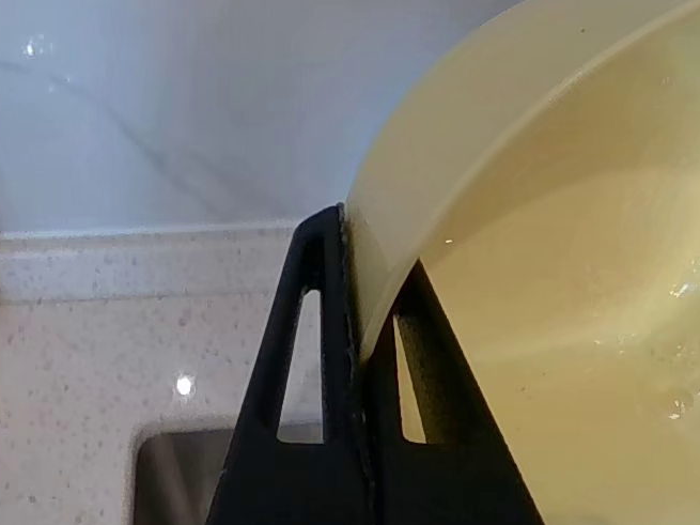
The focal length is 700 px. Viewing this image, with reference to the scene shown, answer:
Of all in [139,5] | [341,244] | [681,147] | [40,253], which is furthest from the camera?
[40,253]

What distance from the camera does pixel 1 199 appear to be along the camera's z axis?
37.9 centimetres

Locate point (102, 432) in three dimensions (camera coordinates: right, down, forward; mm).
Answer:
(-137, 94, 371)

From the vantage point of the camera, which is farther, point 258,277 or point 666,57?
point 258,277

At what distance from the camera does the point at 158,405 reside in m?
0.39

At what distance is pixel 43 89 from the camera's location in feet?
1.10

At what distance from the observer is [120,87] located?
1.122 feet

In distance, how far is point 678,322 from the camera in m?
0.16

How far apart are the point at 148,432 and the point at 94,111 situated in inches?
6.91

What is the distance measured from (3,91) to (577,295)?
29.6 centimetres

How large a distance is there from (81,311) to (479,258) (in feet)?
1.10

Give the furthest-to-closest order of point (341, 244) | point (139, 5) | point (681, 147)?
point (139, 5) → point (681, 147) → point (341, 244)

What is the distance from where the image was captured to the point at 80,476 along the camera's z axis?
13.86 inches

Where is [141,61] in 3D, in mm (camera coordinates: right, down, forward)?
(-103, -99, 333)

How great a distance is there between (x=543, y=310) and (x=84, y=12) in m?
0.26

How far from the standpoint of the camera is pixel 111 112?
35.1 centimetres

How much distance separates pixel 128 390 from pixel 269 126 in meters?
0.17

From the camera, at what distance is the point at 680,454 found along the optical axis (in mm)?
155

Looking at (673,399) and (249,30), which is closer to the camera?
(673,399)

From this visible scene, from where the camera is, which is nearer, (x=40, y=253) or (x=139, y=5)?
(x=139, y=5)

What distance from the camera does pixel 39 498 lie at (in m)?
0.34

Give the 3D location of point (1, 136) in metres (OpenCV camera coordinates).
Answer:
(-0.185, -0.067, 0.351)

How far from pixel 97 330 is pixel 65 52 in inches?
6.79
